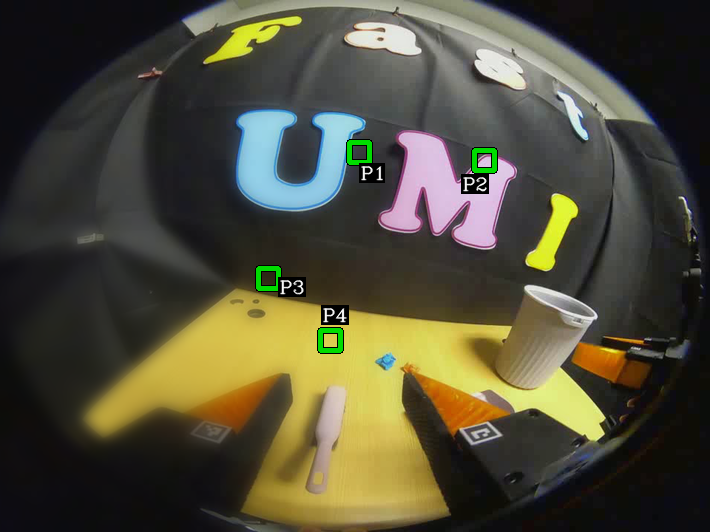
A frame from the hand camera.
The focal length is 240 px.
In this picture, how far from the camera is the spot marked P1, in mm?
502 millimetres
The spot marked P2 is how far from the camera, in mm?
489 millimetres
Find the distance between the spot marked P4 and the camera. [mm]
552 millimetres
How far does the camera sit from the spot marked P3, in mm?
657 millimetres
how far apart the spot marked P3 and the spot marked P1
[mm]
463 millimetres
